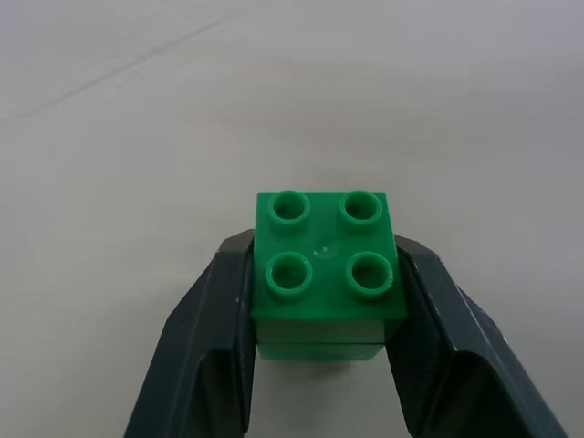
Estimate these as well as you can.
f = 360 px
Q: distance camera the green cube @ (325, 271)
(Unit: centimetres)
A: 7.5 centimetres
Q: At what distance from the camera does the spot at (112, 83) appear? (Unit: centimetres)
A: 19.1 centimetres
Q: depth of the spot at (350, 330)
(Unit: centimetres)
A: 7.4 centimetres
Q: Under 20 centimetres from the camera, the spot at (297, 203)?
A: yes
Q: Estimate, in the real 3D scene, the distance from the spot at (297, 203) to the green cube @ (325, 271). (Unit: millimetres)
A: 17 millimetres
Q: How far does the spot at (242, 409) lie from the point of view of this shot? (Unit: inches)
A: 2.6 inches
